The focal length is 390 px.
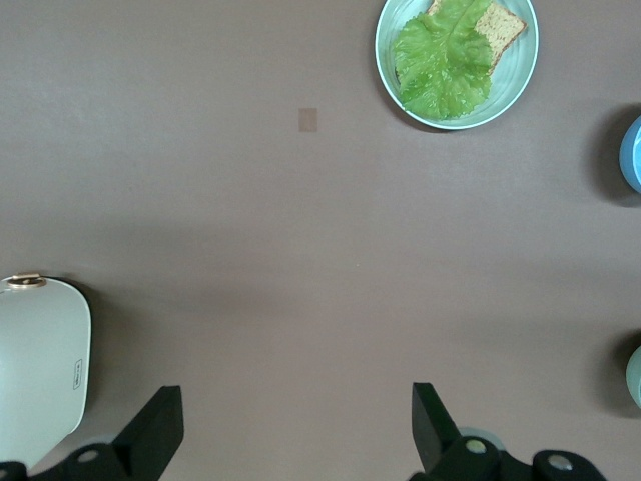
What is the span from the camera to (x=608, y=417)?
0.565 m

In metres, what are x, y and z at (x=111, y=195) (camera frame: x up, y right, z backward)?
(0.066, -0.286, -0.521)

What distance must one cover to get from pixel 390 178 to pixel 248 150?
0.190 meters

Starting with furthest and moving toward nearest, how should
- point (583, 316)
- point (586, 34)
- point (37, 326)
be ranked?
1. point (583, 316)
2. point (586, 34)
3. point (37, 326)

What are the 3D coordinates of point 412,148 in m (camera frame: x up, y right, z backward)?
(0.126, 0.116, -0.509)

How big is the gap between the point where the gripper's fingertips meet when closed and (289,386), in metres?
0.423

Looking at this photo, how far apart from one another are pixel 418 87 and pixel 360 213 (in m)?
0.171

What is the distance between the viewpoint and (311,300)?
0.541m

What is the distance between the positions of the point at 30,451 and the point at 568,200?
29.19 inches

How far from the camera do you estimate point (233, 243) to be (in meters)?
0.528

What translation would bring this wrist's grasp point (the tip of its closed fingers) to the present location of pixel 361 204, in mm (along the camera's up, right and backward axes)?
(116, 60, -356)

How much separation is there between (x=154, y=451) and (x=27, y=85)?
56.9 cm

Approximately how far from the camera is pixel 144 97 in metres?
0.501

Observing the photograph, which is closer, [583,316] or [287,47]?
[287,47]

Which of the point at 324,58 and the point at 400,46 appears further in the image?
the point at 324,58

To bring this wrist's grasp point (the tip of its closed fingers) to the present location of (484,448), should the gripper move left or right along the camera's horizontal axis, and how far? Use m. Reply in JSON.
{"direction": "right", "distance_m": 0.053}

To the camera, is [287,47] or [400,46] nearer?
[400,46]

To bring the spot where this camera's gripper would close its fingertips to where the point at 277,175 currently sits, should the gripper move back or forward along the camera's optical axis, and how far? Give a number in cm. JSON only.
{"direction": "forward", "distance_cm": 35.0}

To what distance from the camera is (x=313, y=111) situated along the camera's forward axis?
50.2 cm

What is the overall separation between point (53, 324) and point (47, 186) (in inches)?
7.39

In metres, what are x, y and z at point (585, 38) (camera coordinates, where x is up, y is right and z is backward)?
(0.261, 0.332, -0.488)

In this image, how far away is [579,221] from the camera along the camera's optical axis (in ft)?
1.715

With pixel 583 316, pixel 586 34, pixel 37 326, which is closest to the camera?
pixel 37 326

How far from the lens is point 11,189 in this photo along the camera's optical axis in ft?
1.708

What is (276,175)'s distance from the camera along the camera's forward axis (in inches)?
20.26

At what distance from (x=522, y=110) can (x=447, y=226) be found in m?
0.177

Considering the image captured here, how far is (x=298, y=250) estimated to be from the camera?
0.530 metres
